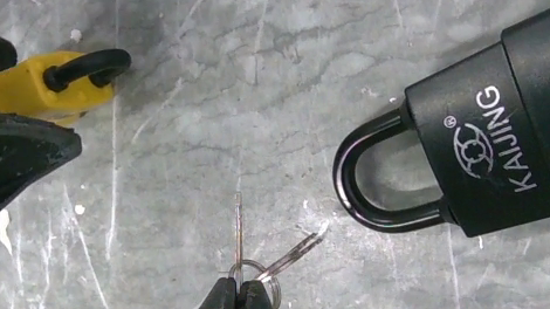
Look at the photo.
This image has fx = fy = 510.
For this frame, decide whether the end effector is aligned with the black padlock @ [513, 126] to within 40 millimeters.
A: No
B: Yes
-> A
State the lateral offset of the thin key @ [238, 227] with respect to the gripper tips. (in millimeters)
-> Left by 6 millimeters
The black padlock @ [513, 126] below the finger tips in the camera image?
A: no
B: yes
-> A
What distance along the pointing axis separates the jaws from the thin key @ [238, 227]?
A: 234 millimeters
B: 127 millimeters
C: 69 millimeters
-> C
